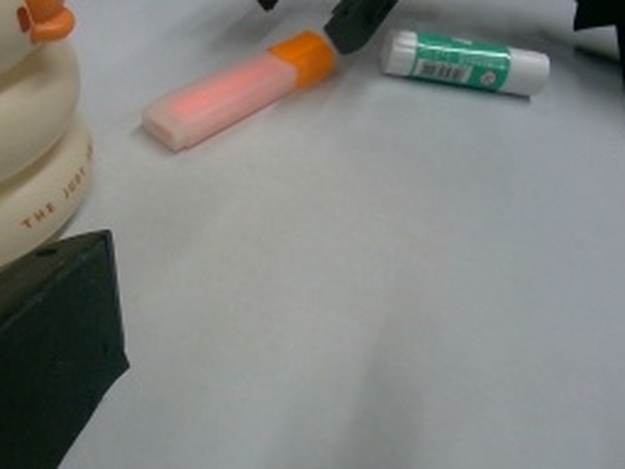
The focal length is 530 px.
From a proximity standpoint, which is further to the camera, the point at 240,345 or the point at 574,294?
the point at 574,294

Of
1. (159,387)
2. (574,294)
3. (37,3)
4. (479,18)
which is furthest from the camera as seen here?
(479,18)

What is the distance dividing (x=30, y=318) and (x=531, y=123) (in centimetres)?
29.7

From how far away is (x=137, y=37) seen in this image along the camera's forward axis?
29.5 centimetres

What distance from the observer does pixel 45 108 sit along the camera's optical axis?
0.157 m

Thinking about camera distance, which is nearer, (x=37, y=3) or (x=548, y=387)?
(x=37, y=3)

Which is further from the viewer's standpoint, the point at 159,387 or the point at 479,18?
the point at 479,18

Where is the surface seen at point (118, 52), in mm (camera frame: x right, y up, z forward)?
(-102, 96, 282)

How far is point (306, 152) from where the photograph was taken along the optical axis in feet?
0.825

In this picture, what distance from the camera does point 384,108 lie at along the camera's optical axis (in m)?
0.288

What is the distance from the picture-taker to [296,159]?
0.246 meters

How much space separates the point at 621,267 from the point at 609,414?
0.262 feet

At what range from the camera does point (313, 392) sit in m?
0.169

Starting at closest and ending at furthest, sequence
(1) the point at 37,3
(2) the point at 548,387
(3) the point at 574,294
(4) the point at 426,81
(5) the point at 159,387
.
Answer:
(1) the point at 37,3, (5) the point at 159,387, (2) the point at 548,387, (3) the point at 574,294, (4) the point at 426,81

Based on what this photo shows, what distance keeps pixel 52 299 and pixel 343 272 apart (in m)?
0.138

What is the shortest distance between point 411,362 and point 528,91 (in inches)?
8.31

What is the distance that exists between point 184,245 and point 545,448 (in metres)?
0.143

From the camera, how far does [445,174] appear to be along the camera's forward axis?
25.8cm

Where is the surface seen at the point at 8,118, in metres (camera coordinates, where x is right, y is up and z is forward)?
(-0.083, 0.032, 0.147)

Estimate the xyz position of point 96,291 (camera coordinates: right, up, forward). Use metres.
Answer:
(-0.034, -0.009, 0.085)

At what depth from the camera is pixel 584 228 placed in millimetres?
248

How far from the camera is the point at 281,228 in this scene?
0.706 feet

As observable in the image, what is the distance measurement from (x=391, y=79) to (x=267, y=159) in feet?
0.367
